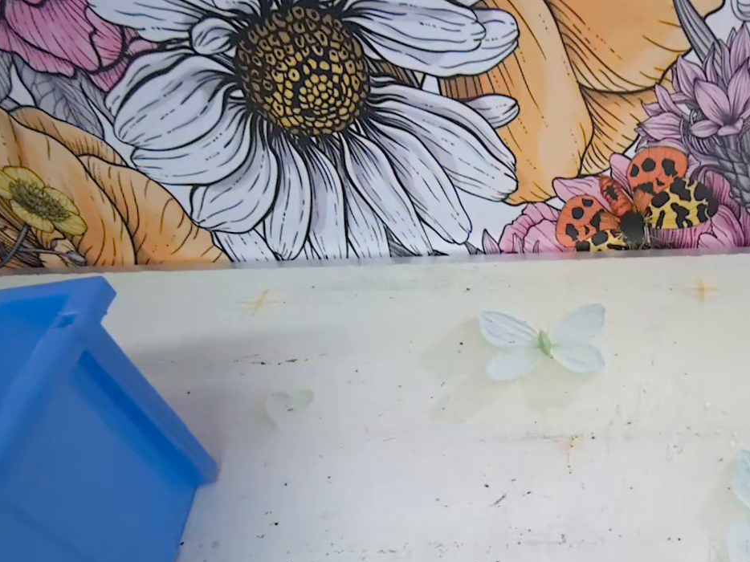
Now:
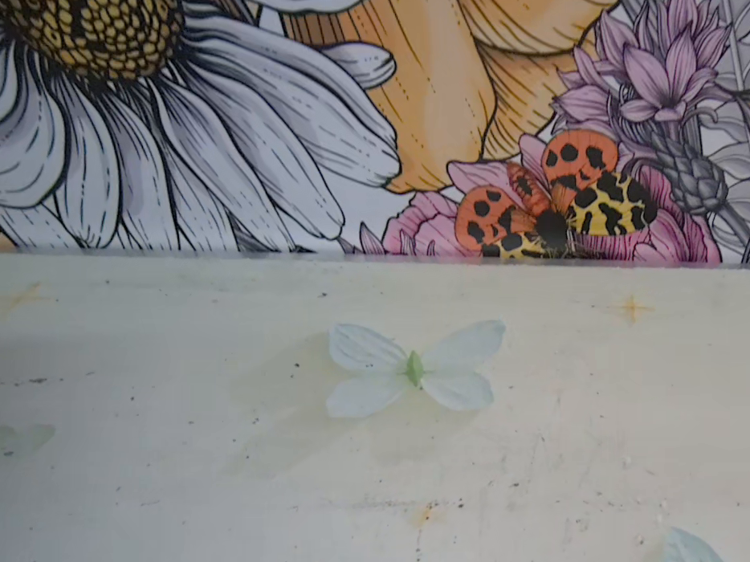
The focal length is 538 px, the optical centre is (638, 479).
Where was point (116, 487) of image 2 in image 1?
[364, 429]
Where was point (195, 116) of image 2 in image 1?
[370, 157]
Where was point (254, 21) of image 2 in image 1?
[419, 85]
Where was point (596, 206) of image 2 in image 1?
[668, 206]
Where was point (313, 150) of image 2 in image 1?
[453, 176]
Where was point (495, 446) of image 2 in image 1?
[611, 397]
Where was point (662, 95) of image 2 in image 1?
[724, 115]
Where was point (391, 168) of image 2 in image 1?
[510, 186]
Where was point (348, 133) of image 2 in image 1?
[480, 162]
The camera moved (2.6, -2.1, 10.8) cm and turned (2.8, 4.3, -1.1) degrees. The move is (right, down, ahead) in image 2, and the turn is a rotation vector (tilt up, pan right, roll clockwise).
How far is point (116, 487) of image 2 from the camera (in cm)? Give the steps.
Match in image 1: (364, 429)
Lens distortion: small
Corrected for the turn = (364, 429) rotated by (-2.8, -4.3, 1.1) degrees = (313, 448)
Parallax in x = 313 − 116 = 197 px
Pixels from centre = 313 − 638 = -325 px
Depth = (focal length × move right − pixels from centre × move ahead) / parallax = (538 × 2.6 − (-325) × 10.8) / 197 = (1398.8 − (-3510)) / 197 = 4908.8 / 197 = 24.9 cm
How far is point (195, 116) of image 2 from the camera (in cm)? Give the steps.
Match in image 1: (370, 157)
Lens distortion: small, but non-square pixels can throw off triangulation
Depth by eye ≈ 34.7 cm
